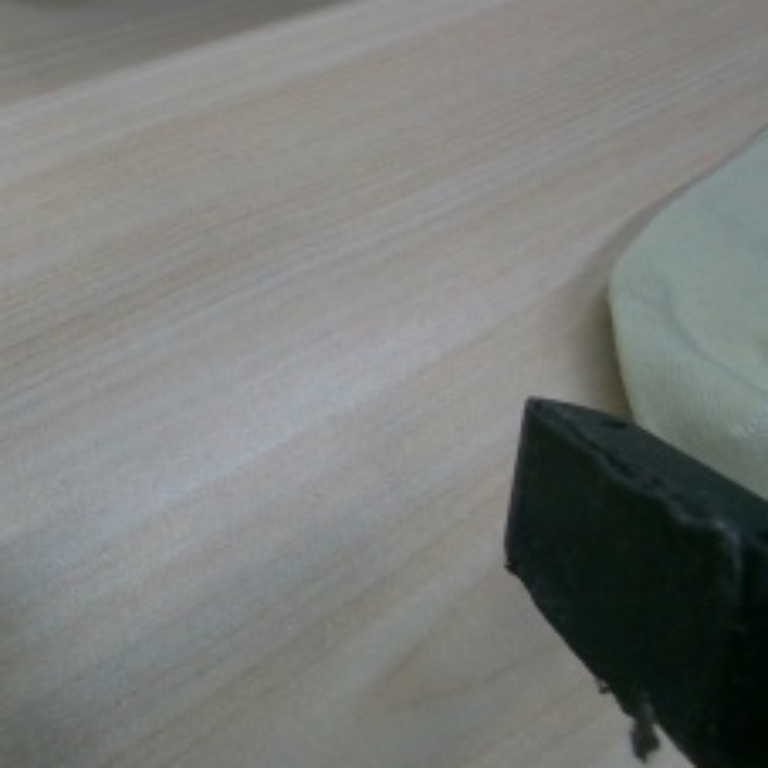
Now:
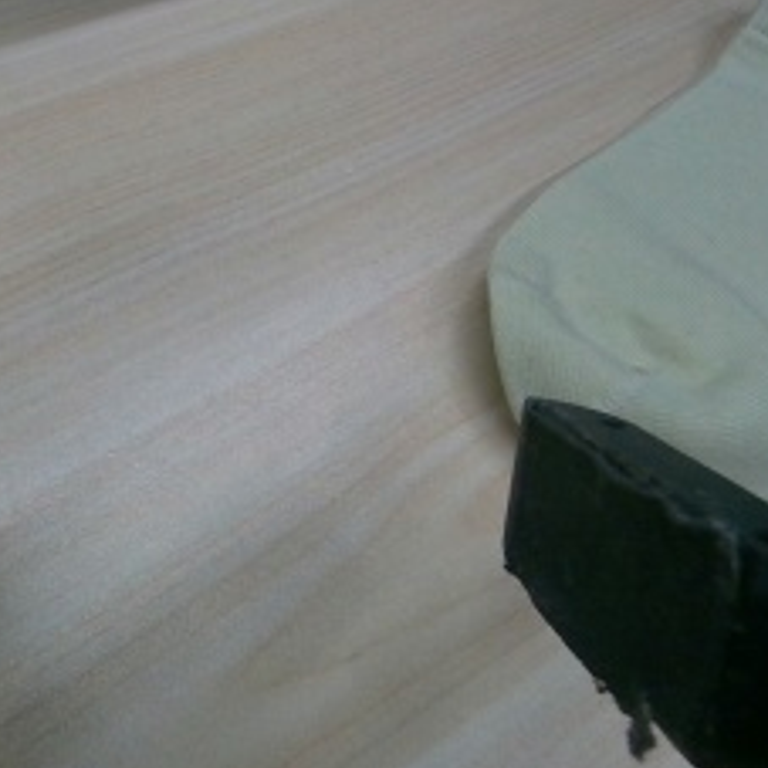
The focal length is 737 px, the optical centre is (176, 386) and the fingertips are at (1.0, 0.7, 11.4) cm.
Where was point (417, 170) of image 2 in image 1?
[525, 192]
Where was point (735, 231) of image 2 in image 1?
out of view
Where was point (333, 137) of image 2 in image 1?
[438, 159]
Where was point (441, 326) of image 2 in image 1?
[559, 347]
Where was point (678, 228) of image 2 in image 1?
out of view
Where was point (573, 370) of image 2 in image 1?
[707, 393]
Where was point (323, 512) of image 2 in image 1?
[453, 531]
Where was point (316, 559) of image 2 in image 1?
[447, 579]
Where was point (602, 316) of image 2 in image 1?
[729, 339]
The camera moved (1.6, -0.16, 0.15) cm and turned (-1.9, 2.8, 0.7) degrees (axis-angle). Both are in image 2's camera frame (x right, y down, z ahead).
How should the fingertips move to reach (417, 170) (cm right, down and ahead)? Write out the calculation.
Same point in image 1: (525, 192)
Lens distortion: small
Corrected for the turn = (525, 192) rotated by (1.9, -2.8, -0.7) degrees = (482, 166)
Parallax in x = 482 - 417 = 65 px
Pixels from centre = 482 - 176 = 306 px
Depth = (focal length * move right - pixels from centre * move ahead) / parallax = (737 * 1.6 - 306 * 0.15) / 65 = (1179.2 - 45.9) / 65 = 1133.3 / 65 = 17.4 cm
Right of the camera = (x - centre x) * depth / focal length = (417 - 176) * 17.4 / 737 = 5.7 cm
Down from the camera = (y - centre y) * depth / focal length = (170 - 386) * 17.4 / 737 = -5.1 cm
From the fingertips = (right, down, depth) - fingertips = (5.7, -5.1, 17.4) - (1.0, 0.7, 11.4) = (4.7, -5.8, 6.0) cm
Between the fingers? no
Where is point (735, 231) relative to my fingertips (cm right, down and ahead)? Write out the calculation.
Same point in image 1: out of view, so can't triangulate
Depth by eye ~ 17.4 cm
Right of the camera ~ 13.4 cm
Down from the camera ~ -3.7 cm
From the fingertips = (right, down, depth) - fingertips = (13.4, -3.7, 17.4) - (1.0, 0.7, 11.4) = (12.4, -4.4, 6.0) cm
Between the fingers? no
